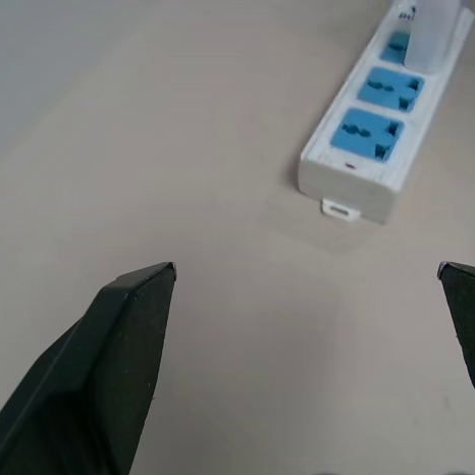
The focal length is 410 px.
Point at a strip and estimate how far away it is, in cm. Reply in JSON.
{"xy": [380, 123], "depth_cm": 22.0}
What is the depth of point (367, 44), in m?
0.30
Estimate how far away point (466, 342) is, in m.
0.09
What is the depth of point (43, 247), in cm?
23.2
